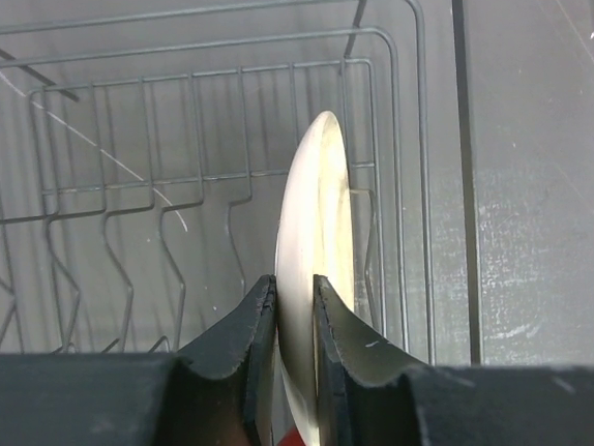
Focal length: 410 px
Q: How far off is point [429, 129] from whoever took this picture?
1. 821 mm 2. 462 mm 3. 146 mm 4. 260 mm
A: 4
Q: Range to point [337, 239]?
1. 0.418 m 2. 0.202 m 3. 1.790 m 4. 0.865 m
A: 2
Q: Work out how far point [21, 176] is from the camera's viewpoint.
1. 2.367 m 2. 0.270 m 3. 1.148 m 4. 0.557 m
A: 2
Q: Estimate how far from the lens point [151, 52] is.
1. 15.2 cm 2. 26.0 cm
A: 2
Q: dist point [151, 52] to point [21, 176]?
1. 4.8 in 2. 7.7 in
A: 1
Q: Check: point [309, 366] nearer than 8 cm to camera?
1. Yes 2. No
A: 2
